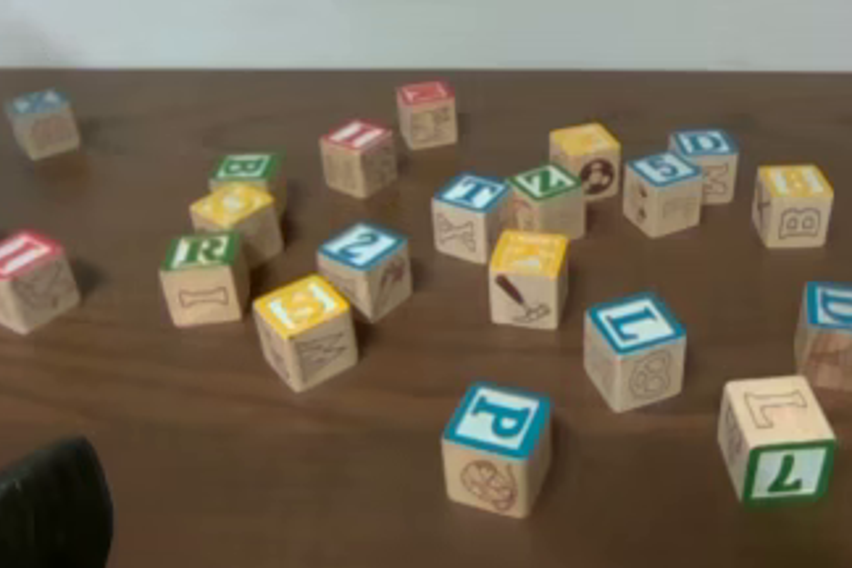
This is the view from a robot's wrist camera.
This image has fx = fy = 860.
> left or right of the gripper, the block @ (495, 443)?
My answer: left.
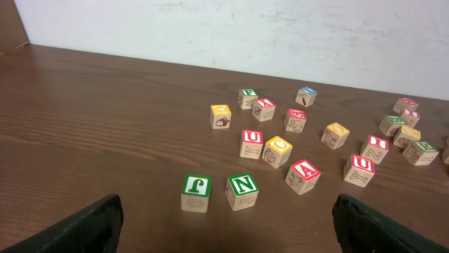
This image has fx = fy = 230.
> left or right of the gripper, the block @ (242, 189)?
My answer: right.
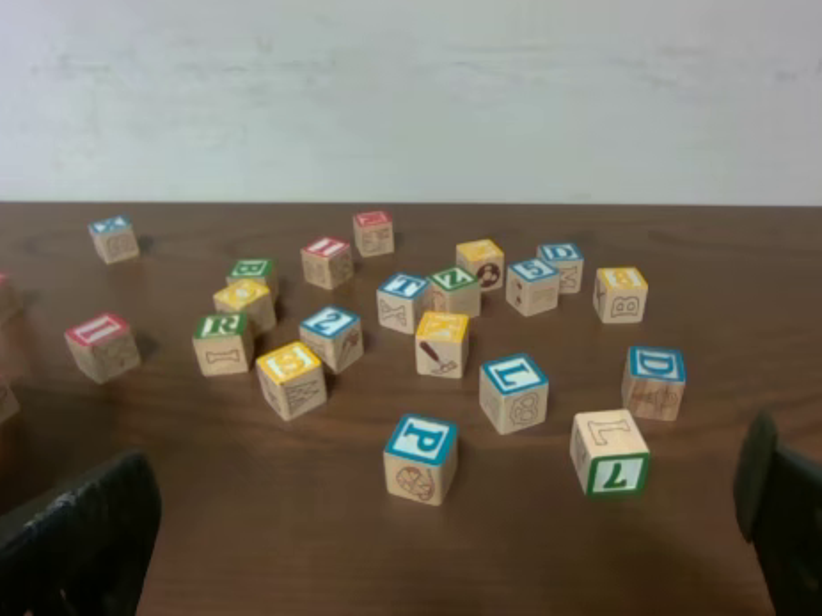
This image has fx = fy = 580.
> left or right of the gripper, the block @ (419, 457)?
My answer: left.
